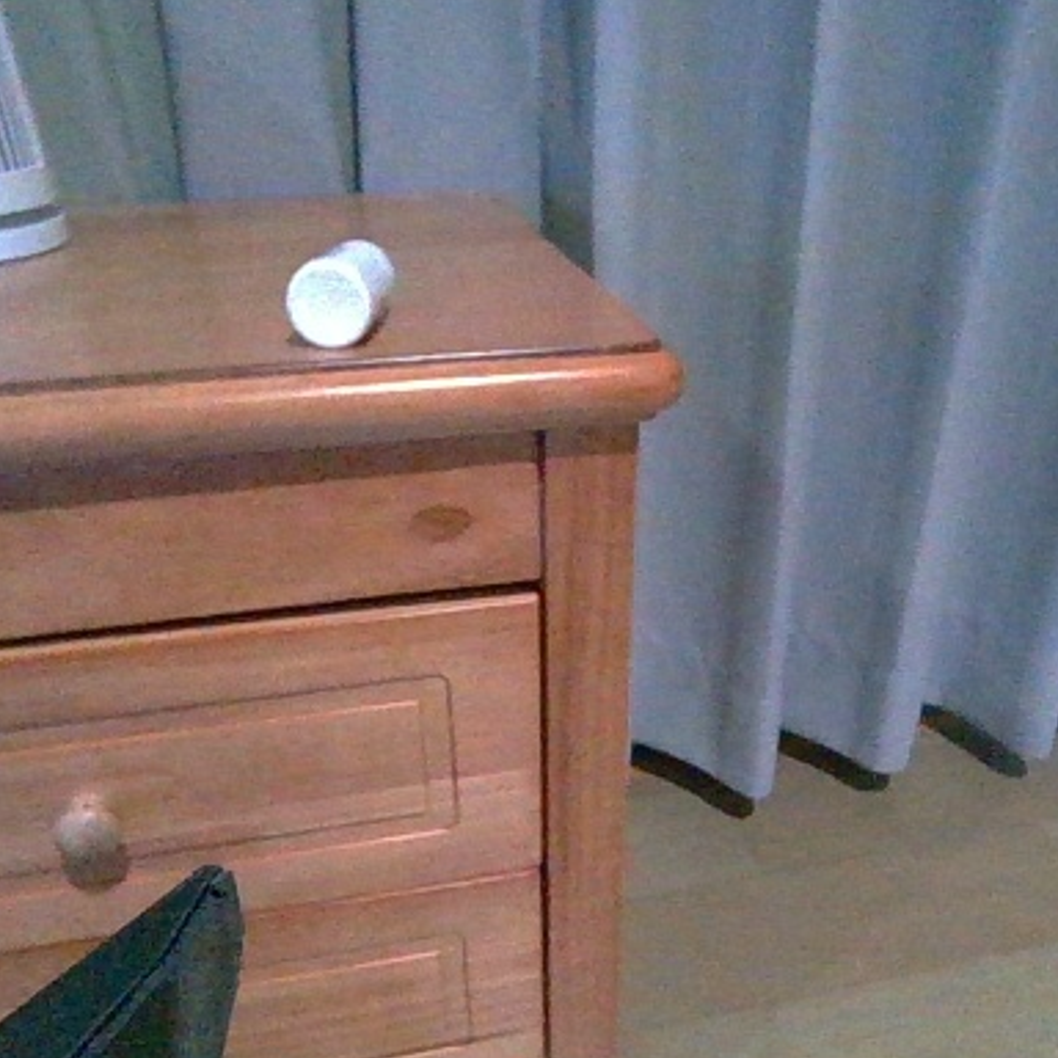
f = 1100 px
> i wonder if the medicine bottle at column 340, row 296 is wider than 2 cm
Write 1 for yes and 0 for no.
1
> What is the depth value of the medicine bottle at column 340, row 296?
about 39 cm
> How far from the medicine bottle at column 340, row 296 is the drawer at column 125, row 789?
about 22 cm
